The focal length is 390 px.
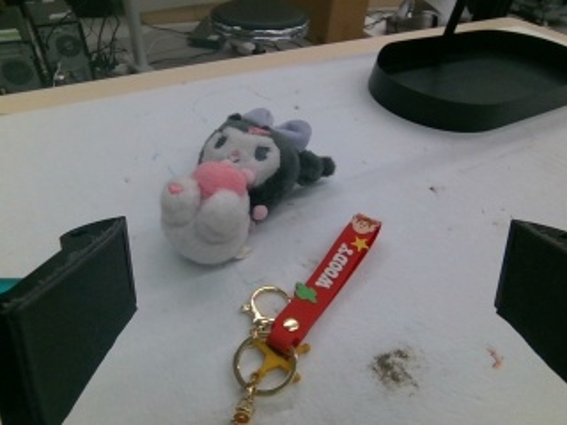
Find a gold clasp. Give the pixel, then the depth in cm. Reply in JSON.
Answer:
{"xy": [257, 314], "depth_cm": 20.6}

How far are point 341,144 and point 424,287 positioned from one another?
153 mm

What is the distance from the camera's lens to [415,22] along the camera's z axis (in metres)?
2.221

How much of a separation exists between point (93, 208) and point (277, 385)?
167mm

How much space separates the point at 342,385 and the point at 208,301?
0.081 m

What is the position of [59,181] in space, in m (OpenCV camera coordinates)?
(-0.160, -0.022, 0.270)

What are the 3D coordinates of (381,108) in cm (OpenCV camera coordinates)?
(10.0, -10.6, 39.3)

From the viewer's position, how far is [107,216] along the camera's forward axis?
248mm

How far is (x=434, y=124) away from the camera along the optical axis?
14.47 inches

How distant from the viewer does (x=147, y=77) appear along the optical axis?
43.5 cm

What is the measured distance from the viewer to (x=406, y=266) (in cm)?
23.9

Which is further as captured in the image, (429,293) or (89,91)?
(89,91)

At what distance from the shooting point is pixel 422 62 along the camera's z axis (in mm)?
485

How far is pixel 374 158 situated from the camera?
0.325 meters

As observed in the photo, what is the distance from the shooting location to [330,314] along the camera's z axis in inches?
8.27

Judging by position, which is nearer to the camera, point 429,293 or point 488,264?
point 429,293

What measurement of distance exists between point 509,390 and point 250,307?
0.134 meters

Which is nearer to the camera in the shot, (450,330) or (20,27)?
(450,330)
